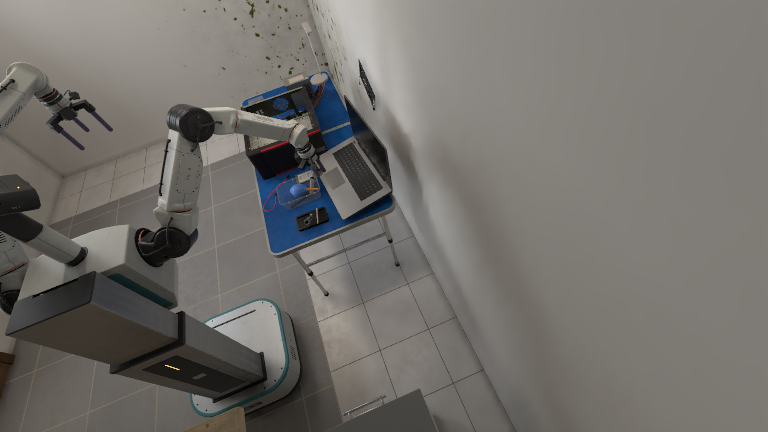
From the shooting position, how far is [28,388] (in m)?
2.093

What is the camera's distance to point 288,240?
1.527 meters

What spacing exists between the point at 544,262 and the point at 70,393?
271.9 cm

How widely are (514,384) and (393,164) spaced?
1.210m

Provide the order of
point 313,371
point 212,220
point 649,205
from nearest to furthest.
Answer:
point 649,205
point 313,371
point 212,220

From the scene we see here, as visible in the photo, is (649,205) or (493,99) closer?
(649,205)

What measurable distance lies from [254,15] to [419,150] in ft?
7.869

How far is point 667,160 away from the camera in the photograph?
340 millimetres

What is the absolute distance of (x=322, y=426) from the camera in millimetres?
1713

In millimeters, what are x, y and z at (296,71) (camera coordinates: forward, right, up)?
(3275, -829, 1369)

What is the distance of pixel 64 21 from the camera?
243.4 centimetres

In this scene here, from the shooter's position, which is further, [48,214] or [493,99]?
[48,214]

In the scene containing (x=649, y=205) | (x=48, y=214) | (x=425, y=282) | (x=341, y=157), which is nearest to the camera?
(x=649, y=205)

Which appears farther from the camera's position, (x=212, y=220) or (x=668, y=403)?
(x=212, y=220)

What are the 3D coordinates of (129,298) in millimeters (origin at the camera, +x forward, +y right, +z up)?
(1009, -743, -241)

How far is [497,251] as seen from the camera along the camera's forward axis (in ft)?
2.937

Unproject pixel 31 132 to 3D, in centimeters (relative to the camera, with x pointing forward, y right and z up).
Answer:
(287.5, -293.3, 69.5)

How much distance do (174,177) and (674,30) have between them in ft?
3.749

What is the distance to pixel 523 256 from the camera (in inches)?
29.65

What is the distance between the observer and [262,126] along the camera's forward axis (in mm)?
1202

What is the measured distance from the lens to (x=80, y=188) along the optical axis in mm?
3123

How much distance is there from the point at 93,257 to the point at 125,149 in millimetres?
2851

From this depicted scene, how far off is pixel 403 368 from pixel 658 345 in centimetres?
150.8
